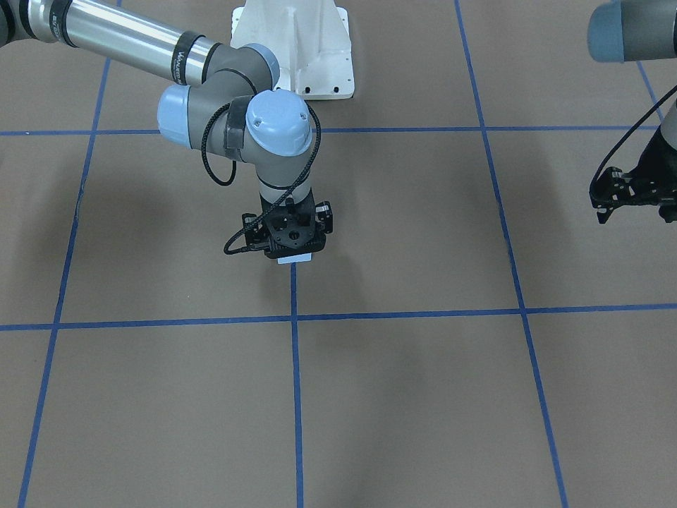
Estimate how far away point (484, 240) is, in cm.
91.6
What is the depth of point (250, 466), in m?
0.735
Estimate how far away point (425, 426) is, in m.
0.774
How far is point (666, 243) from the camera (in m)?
0.930
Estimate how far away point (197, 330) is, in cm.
81.5
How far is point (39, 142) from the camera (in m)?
0.960
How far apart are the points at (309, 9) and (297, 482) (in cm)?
82.8
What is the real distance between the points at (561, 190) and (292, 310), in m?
0.588
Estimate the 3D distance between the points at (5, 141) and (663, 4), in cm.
109.8
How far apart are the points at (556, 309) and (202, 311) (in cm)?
62.1
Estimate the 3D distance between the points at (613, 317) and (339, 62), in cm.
74.4
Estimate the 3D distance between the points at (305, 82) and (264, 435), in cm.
70.1
